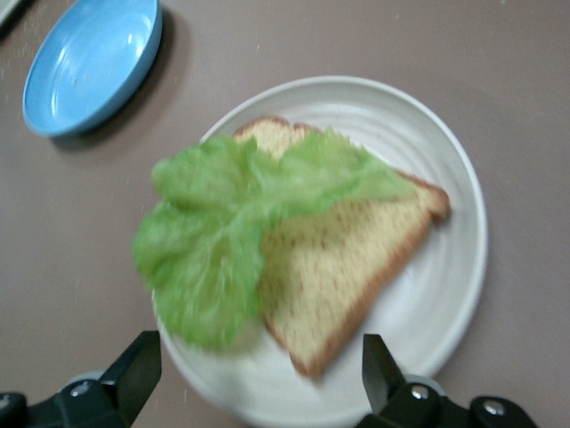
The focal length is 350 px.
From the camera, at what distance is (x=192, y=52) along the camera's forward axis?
33.0 centimetres

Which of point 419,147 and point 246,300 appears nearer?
point 246,300

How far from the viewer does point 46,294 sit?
305 mm

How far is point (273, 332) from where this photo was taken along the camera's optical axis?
7.29 inches

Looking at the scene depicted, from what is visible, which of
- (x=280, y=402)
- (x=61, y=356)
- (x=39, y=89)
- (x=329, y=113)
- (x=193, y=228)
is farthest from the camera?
(x=39, y=89)

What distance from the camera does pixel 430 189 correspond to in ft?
0.594

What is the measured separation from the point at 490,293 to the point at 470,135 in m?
0.089

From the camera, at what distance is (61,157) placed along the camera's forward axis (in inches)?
14.53

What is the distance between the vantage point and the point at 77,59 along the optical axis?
1.344 feet

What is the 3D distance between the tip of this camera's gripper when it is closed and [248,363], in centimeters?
3.5

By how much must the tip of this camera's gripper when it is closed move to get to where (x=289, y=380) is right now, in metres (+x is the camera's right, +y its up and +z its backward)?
(0.012, -0.027, -0.017)

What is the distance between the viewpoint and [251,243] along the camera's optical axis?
7.50 inches

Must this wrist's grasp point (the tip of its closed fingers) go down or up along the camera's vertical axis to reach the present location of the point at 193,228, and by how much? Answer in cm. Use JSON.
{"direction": "up", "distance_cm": 5.2}

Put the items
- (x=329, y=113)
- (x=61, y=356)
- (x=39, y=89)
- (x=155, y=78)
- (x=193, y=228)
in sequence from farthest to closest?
1. (x=39, y=89)
2. (x=155, y=78)
3. (x=61, y=356)
4. (x=329, y=113)
5. (x=193, y=228)

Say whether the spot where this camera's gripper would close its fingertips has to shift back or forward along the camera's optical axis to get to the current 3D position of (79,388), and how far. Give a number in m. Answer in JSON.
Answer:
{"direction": "back", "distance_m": 0.059}

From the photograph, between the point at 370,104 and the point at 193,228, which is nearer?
the point at 193,228

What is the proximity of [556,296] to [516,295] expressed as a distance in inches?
0.61

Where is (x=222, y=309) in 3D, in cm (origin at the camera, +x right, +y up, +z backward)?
(-3.5, -5.1, -18.8)

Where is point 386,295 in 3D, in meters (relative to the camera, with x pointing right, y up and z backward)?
(0.052, -0.042, -0.181)

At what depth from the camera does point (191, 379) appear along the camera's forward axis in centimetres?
19.4

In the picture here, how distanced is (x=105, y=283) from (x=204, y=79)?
0.640 feet

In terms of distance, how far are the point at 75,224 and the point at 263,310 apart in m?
0.231

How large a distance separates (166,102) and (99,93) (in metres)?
0.105

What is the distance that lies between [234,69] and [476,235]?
0.763 feet

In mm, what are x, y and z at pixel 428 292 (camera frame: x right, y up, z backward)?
(73, -40, -176)

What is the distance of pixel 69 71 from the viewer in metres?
0.408
